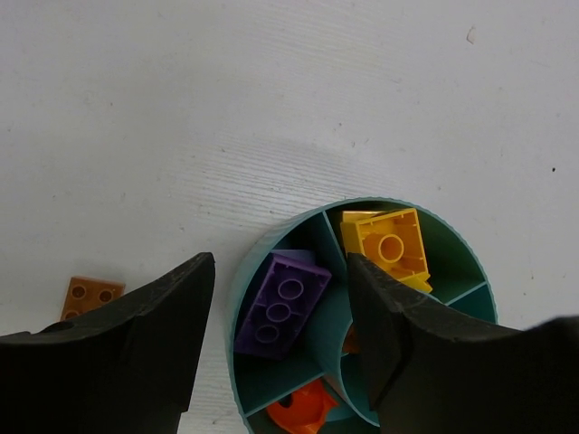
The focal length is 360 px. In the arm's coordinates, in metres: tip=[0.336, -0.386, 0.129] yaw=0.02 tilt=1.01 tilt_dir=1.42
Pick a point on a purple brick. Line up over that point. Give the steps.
Purple brick: pixel (292, 287)
Where the gripper would land: (267, 259)
Offset right in the image ≈ 0.015 m
Offset up in the image ≈ -0.014 m
Image right, in the arm's axes = (cos(yaw), sin(yaw)) = (cos(0.02), sin(0.02)) = (1.000, 0.020)
Image up, in the arm's axes = (-sin(yaw), cos(yaw)) = (-0.020, 1.000)
Move = offset right × image right + offset up × image up = 0.015 × (1.000, 0.020) + (-0.014) × (-0.020, 1.000) = (0.015, -0.014) m
Goal = tip + move = (0.336, -0.386) + (0.015, -0.014) = (0.351, -0.400) m
Distance to move = √(0.015² + (-0.014)²) = 0.021 m
Lined up before the move (within 0.02 m)? 0.021 ≥ 0.02, so no
